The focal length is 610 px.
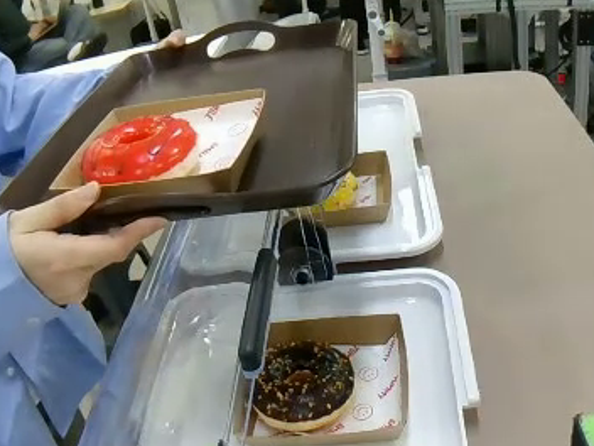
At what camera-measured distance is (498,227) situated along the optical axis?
0.689 meters

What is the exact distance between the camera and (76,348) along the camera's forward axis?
0.603 meters

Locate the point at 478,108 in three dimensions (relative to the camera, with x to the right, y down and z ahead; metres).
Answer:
(0.295, -0.190, 0.963)

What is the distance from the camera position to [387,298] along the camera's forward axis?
23.58 inches

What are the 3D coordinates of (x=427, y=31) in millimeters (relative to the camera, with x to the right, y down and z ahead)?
(704, -1065, 3215)

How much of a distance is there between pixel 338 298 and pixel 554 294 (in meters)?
0.222

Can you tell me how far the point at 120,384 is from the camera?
0.525m

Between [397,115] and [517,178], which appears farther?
[397,115]

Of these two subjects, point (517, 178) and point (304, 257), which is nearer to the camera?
point (304, 257)

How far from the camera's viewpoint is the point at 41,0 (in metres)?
4.180

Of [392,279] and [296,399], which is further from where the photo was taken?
[392,279]

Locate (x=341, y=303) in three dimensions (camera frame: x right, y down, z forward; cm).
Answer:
(4.4, 7.9, 59.9)

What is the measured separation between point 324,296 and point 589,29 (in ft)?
7.817

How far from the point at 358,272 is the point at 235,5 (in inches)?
159.02

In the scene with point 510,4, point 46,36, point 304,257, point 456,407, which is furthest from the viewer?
point 46,36

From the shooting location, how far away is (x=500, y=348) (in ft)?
1.766

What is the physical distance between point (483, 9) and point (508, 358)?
209.4 centimetres

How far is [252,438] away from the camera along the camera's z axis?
0.467 m

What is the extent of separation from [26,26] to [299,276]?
393.2 cm

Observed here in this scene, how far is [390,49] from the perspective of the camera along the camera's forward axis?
2943mm

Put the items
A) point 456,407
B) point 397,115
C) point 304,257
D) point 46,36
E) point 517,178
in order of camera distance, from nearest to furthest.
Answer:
1. point 456,407
2. point 304,257
3. point 517,178
4. point 397,115
5. point 46,36

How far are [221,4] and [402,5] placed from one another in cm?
135.3

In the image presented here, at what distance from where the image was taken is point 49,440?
0.556 m
